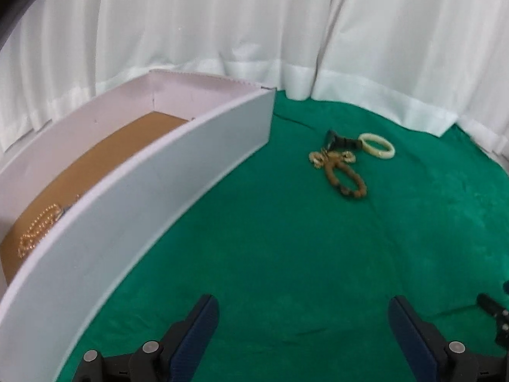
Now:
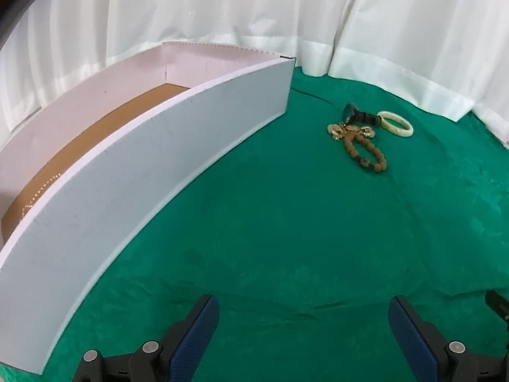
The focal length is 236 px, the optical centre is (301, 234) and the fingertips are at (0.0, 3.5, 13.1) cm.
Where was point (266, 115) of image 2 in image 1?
[249, 146]
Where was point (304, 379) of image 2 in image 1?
out of view
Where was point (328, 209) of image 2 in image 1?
[309, 240]
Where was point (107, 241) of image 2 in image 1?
[105, 276]
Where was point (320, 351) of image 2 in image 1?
[303, 374]
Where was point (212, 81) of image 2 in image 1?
[197, 121]
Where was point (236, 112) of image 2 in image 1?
[220, 148]
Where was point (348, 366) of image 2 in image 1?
out of view
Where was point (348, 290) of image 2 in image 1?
[328, 316]
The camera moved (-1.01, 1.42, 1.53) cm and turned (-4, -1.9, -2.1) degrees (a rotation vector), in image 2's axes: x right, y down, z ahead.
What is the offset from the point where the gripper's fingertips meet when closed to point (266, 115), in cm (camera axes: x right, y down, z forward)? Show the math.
Same point in image 1: (249, 146)
Lens distortion: too large to triangulate
Depth ≈ 29.5 cm
Right of the camera ≈ -4.9 cm
Down from the camera ≈ -16.4 cm
Offset = (right, down, depth) − fingertips = (-4.9, -16.4, 29.5) − (0.0, 3.5, 13.1) = (-4.9, -19.9, 16.4) cm
Would the fingertips close on that exact spot? no
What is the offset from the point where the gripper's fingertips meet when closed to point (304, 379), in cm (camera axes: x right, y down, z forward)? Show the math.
Same point in image 1: out of view, so can't triangulate
Depth ≈ 14.4 cm
Right of the camera ≈ 0.2 cm
Down from the camera ≈ 10.3 cm
Offset = (right, down, depth) − fingertips = (0.2, 10.3, 14.4) − (0.0, 3.5, 13.1) = (0.2, 6.8, 1.3) cm
Would the fingertips close on that exact spot? no
